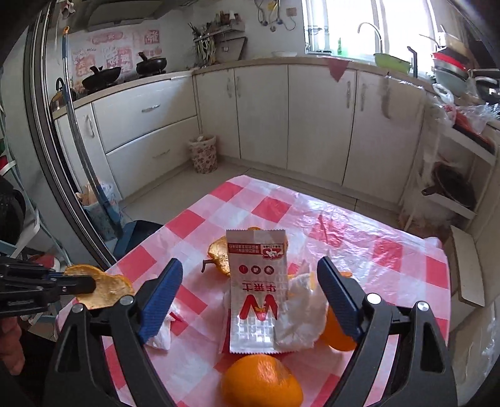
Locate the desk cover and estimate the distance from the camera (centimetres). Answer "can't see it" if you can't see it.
<359, 232>, 28.0 cm
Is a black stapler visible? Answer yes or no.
No.
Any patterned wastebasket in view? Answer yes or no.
Yes.
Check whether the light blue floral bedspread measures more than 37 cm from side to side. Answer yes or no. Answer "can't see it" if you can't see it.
can't see it
